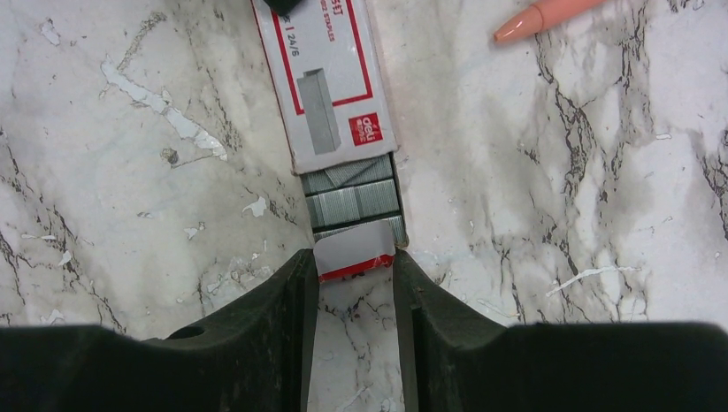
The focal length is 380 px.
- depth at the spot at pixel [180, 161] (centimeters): 15
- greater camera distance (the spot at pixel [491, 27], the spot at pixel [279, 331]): spot at pixel [491, 27]
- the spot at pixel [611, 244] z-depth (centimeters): 16
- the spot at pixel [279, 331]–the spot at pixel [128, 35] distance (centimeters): 13
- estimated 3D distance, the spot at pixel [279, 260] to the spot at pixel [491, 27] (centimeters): 12
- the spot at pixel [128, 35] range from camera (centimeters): 14
